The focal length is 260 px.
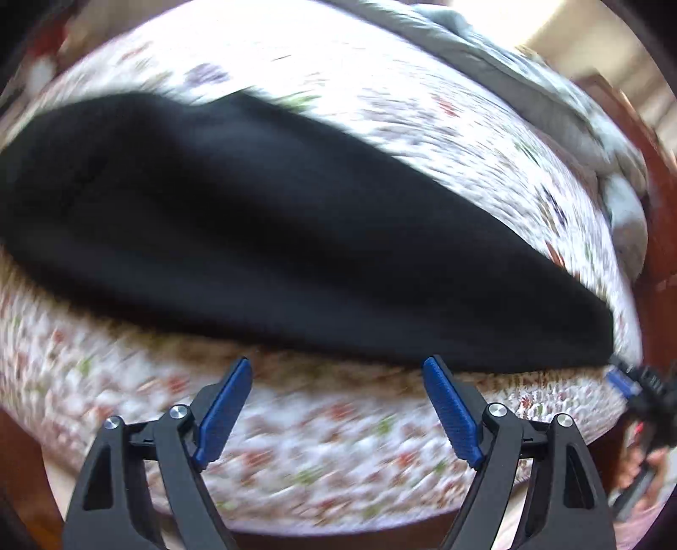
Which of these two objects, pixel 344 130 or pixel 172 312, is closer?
pixel 172 312

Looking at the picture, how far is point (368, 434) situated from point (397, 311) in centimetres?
8.4

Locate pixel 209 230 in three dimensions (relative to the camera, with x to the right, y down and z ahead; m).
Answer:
(-0.077, -0.034, 0.140)

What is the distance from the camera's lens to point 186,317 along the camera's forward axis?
0.417ft

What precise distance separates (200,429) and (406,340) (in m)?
0.14

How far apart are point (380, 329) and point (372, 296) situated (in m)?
0.02

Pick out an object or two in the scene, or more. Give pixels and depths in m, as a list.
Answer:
- floral quilt (127, 394): 0.107 m

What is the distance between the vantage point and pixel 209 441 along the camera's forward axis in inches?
2.41

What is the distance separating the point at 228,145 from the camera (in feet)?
0.47

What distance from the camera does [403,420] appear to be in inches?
6.19

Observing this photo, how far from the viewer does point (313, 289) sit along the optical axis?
0.507 feet

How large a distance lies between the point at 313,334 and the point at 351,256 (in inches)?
2.11

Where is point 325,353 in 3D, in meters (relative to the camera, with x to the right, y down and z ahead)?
(-0.008, 0.041, 0.158)

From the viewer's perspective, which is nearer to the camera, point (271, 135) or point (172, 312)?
point (172, 312)

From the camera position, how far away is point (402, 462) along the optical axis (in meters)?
0.14

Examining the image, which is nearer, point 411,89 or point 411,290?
point 411,290

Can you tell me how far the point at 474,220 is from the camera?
0.653 ft

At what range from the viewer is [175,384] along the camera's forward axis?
4.83 inches
